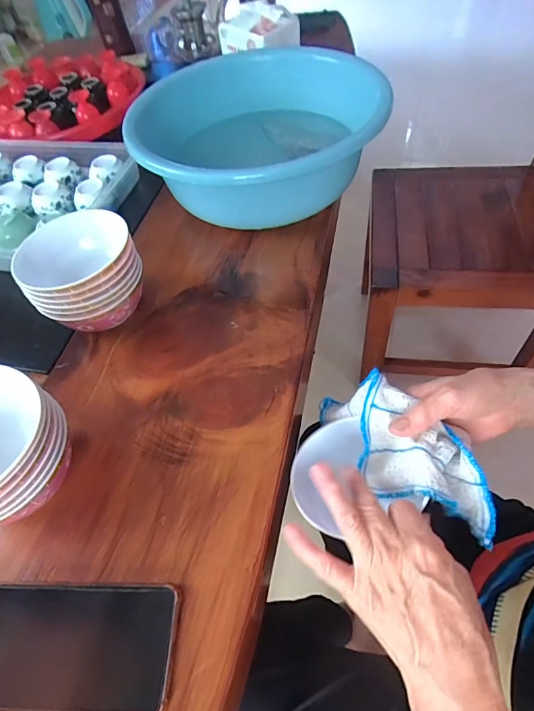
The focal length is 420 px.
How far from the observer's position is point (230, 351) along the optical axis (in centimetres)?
42.6

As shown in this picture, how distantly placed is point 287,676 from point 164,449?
309 mm

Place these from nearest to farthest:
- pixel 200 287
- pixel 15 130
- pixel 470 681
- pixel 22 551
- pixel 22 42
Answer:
pixel 470 681 → pixel 22 551 → pixel 200 287 → pixel 15 130 → pixel 22 42

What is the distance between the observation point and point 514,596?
0.337 meters

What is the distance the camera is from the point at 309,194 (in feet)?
1.533

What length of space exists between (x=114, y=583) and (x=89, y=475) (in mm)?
95

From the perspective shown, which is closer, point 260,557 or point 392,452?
point 260,557

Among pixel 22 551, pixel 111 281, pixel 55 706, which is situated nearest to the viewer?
pixel 55 706

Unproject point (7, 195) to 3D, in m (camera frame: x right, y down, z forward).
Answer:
(-0.380, -0.235, 0.614)

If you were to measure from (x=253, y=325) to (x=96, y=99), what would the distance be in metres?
0.673

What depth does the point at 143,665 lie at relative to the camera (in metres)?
0.270

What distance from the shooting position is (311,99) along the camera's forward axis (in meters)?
0.593

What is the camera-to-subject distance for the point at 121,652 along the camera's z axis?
276 mm

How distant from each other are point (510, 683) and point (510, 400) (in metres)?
0.202

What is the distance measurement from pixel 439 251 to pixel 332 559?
81.1 cm

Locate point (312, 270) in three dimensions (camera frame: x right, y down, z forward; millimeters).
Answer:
(52, -98, 480)

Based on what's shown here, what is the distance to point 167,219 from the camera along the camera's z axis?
0.565 m

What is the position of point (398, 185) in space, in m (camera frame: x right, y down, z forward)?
(0.308, -0.398, 0.978)

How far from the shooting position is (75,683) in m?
0.270

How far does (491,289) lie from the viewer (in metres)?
0.825

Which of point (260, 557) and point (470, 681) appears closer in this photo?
point (470, 681)

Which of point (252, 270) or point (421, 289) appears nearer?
point (252, 270)

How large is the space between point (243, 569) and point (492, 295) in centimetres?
75.2
